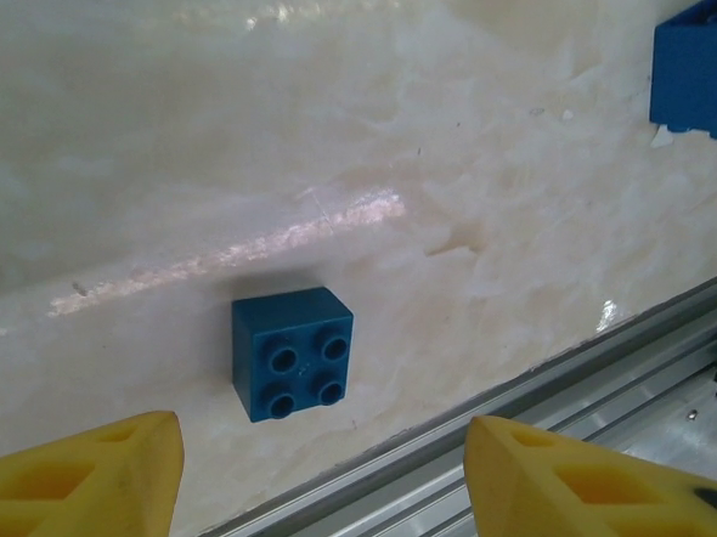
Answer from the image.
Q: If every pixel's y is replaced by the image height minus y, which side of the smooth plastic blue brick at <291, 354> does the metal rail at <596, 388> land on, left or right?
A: right
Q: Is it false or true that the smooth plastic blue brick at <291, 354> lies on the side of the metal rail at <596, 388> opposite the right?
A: true
